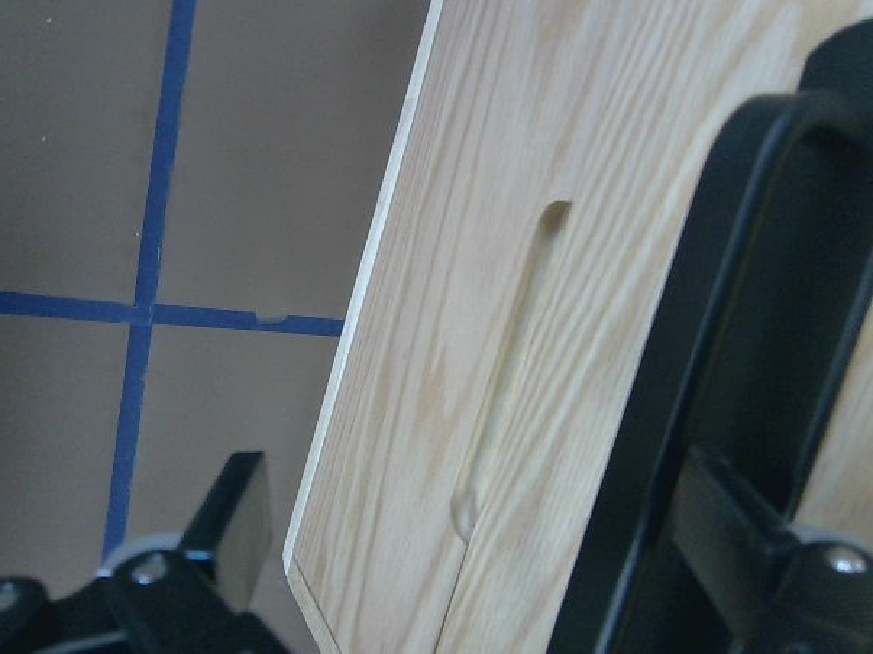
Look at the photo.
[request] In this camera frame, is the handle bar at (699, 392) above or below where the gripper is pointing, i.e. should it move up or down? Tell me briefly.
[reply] Up, in its own frame.
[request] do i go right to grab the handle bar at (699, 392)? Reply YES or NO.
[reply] YES.
